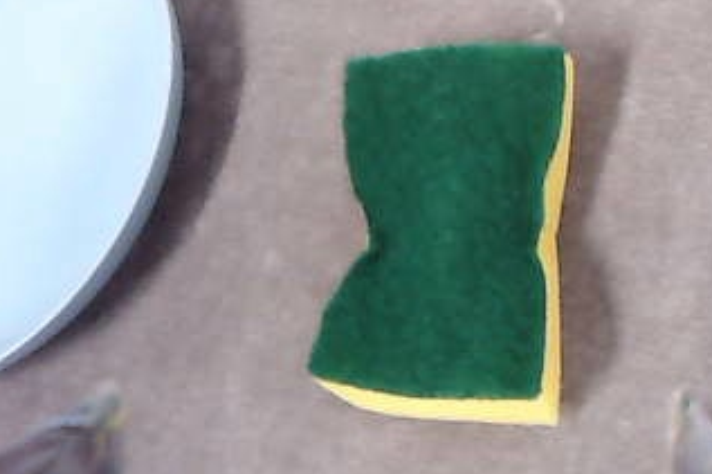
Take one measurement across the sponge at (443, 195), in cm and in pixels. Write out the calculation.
Physical size ~ 10.4 cm
Opposite edges: (433, 418), (451, 45)
Size in the image = sqrt((451 - 433)**2 + (418 - 45)**2) = 373 px
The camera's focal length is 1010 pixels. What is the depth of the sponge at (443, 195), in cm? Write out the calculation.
Depth = focal length * physical size / size in the image = 1010 * 10.4 / 373 = 28.2 cm
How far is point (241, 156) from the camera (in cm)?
35.0
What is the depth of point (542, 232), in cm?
27.6
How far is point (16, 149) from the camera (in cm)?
38.8
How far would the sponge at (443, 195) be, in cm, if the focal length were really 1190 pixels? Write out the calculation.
Depth = focal length * physical size / size in the image = 1190 * 10.4 / 373 = 33.2 cm
